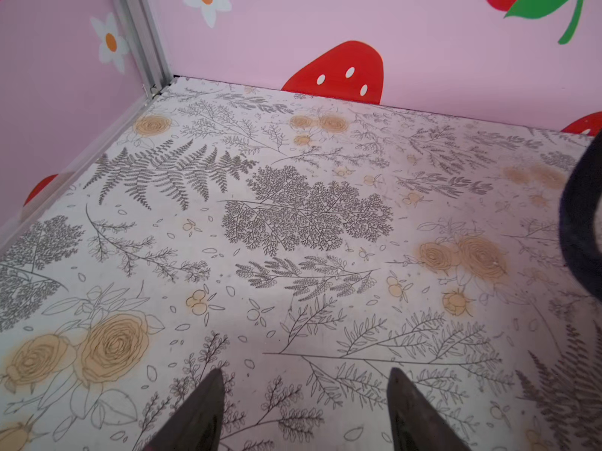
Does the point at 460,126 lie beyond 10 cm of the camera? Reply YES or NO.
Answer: YES
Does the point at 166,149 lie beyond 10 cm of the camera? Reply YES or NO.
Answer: YES
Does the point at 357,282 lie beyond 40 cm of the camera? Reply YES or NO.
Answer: NO
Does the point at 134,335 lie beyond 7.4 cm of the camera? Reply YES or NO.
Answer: YES
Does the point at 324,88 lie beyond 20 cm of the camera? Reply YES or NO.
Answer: YES
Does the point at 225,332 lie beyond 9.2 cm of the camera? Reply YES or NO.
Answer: YES
